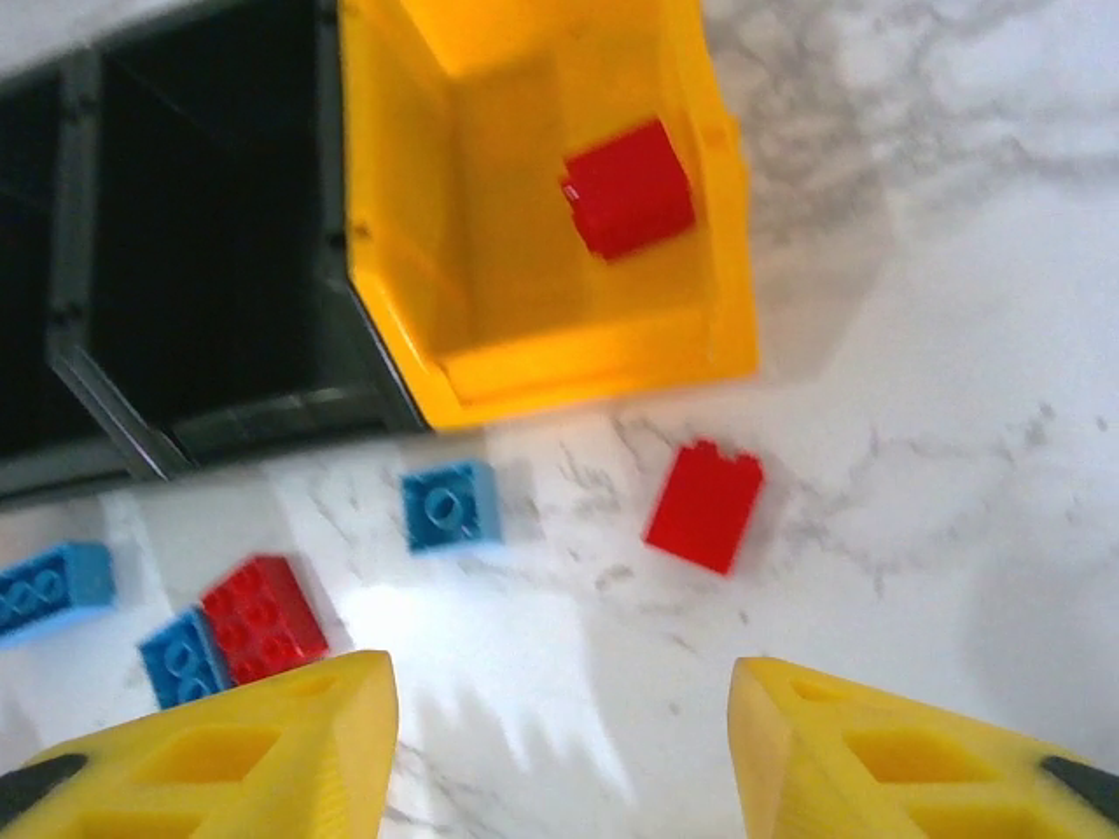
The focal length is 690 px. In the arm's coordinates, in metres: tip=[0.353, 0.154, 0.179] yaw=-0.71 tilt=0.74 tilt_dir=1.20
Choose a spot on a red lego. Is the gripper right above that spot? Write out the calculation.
Red lego: pixel (708, 497)
Spot straight below the gripper: (699, 638)
Error right in the image ≈ 0.008 m
Error up in the image ≈ 0.048 m
Image right, in the arm's axes = (cos(yaw), sin(yaw)) = (cos(-0.71), sin(-0.71)) = (0.758, -0.652)
Image up, in the arm's axes = (-sin(yaw), cos(yaw)) = (0.652, 0.758)
Move = error right · image right + error up · image up = 0.008 · (0.758, -0.652) + 0.048 · (0.652, 0.758) = (0.037, 0.031) m
New position = tip + move = (0.353, 0.154) + (0.037, 0.031) = (0.390, 0.185) m
Distance to move = √(0.037² + 0.031²) = 0.048 m
Lined up (within 0.02 m)? 0.048 ≥ 0.02, so no
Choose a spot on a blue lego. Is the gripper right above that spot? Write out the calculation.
Blue lego: pixel (448, 499)
Spot straight below the gripper: (699, 638)
Error right in the image ≈ -0.088 m
Error up in the image ≈ 0.051 m
Image right, in the arm's axes = (cos(yaw), sin(yaw)) = (cos(-0.71), sin(-0.71)) = (0.758, -0.652)
Image up, in the arm's axes = (-sin(yaw), cos(yaw)) = (0.652, 0.758)
Move = error right · image right + error up · image up = -0.088 · (0.758, -0.652) + 0.051 · (0.652, 0.758) = (-0.033, 0.096) m
New position = tip + move = (0.353, 0.154) + (-0.033, 0.096) = (0.320, 0.250) m
Distance to move = √((-0.033)² + 0.096²) = 0.102 m
Lined up (within 0.02 m)? 0.102 ≥ 0.02, so no
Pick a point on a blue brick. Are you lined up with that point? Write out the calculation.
Blue brick: pixel (60, 586)
Spot straight below the gripper: (699, 638)
Error right in the image ≈ -0.278 m
Error up in the image ≈ 0.018 m
Image right, in the arm's axes = (cos(yaw), sin(yaw)) = (cos(-0.71), sin(-0.71)) = (0.758, -0.652)
Image up, in the arm's axes = (-sin(yaw), cos(yaw)) = (0.652, 0.758)
Move = error right · image right + error up · image up = -0.278 · (0.758, -0.652) + 0.018 · (0.652, 0.758) = (-0.199, 0.195) m
New position = tip + move = (0.353, 0.154) + (-0.199, 0.195) = (0.154, 0.349) m
Distance to move = √((-0.199)² + 0.195²) = 0.279 m
Lined up (within 0.02 m)? 0.279 ≥ 0.02, so no
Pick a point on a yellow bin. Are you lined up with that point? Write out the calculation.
Yellow bin: pixel (472, 95)
Spot straight below the gripper: (699, 638)
Error right in the image ≈ -0.089 m
Error up in the image ≈ 0.237 m
Image right, in the arm's axes = (cos(yaw), sin(yaw)) = (cos(-0.71), sin(-0.71)) = (0.758, -0.652)
Image up, in the arm's axes = (-sin(yaw), cos(yaw)) = (0.652, 0.758)
Move = error right · image right + error up · image up = -0.089 · (0.758, -0.652) + 0.237 · (0.652, 0.758) = (0.087, 0.238) m
New position = tip + move = (0.353, 0.154) + (0.087, 0.238) = (0.440, 0.392) m
Distance to move = √(0.087² + 0.238²) = 0.253 m
Lined up (within 0.02 m)? 0.253 ≥ 0.02, so no
